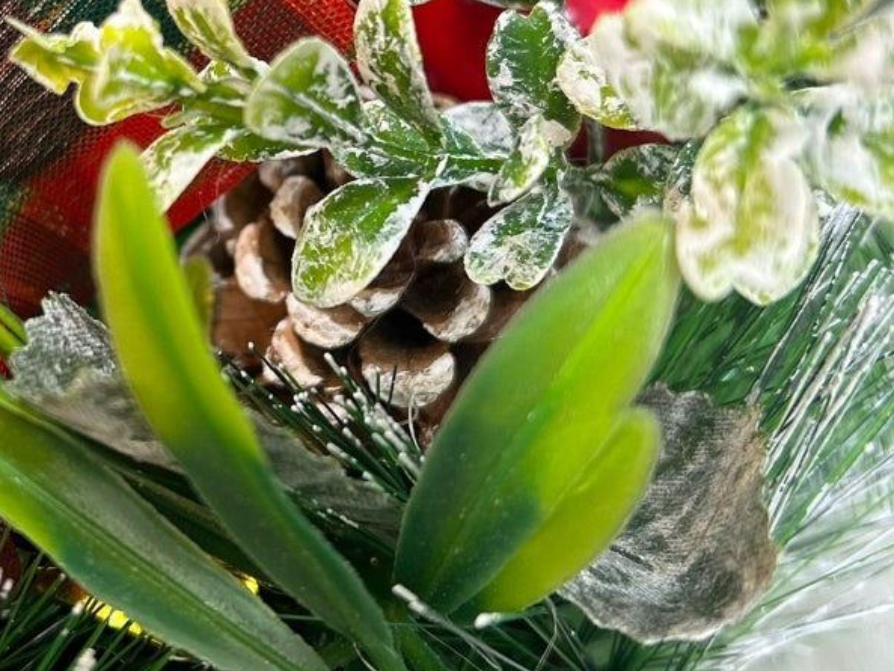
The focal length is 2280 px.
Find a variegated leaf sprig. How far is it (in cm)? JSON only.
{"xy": [333, 115], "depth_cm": 21.7}
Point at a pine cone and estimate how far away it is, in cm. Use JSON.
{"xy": [373, 324], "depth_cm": 27.3}
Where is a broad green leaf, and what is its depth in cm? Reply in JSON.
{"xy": [85, 523], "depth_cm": 21.5}
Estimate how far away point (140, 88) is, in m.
0.212
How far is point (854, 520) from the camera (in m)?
0.260
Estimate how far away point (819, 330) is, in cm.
25.8
